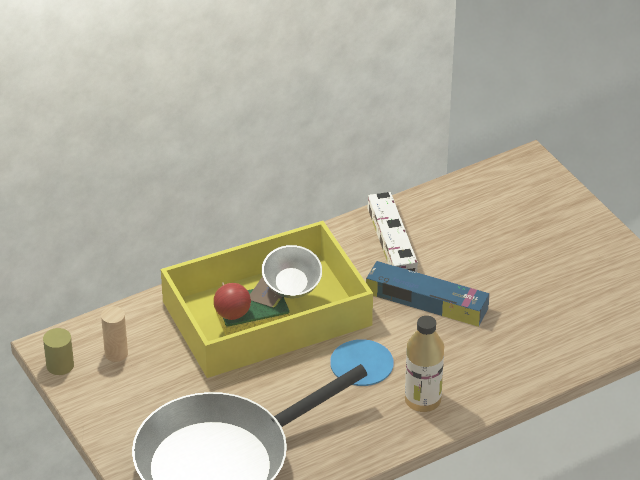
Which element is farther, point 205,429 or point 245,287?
point 245,287

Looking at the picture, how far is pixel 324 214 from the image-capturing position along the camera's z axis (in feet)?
13.741

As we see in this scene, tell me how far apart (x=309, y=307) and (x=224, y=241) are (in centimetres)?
55.7

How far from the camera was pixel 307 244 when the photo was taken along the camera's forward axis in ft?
11.915

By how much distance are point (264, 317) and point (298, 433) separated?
0.237 m

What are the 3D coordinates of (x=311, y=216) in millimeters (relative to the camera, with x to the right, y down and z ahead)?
(-17, -47, 4172)

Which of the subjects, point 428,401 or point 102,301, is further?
point 102,301

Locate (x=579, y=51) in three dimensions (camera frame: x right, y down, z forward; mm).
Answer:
(682, -496, 5526)

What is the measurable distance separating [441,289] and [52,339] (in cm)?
65.8

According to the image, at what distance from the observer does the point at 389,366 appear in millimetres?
3459

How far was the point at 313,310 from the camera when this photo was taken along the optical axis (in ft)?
11.337

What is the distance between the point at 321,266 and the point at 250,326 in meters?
0.155

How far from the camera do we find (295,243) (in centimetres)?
361.8

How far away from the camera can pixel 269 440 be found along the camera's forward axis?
10.885 feet

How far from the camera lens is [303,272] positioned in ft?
11.629

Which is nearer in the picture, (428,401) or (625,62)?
(428,401)

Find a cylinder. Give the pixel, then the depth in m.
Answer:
(58, 351), 3.412 m

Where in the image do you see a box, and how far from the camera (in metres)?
(391, 231), 3.663 metres

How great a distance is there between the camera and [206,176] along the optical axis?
12.966 ft
